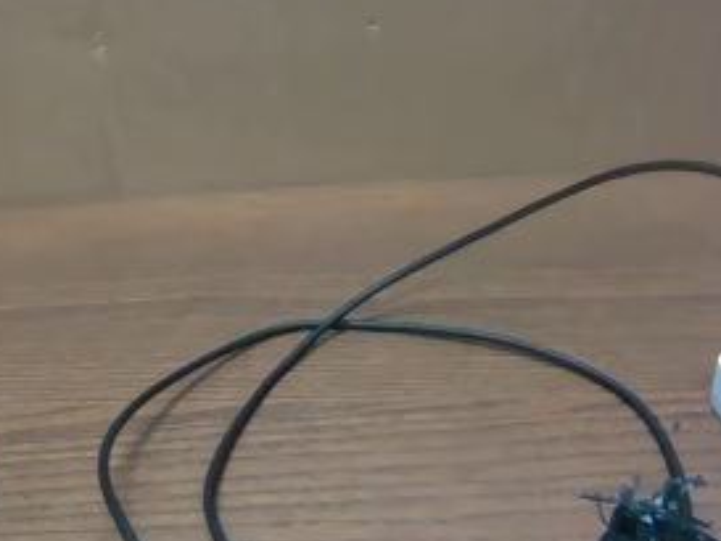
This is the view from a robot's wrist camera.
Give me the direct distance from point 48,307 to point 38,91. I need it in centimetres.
Roughly 19.2 centimetres.
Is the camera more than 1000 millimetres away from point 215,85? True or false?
False.
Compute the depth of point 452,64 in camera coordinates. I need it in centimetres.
It's 60.0 centimetres away.
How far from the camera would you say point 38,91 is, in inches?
It's about 23.4 inches away.
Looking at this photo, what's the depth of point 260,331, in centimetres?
Approximately 46.0 centimetres.
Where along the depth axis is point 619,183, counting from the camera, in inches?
24.2 inches from the camera.
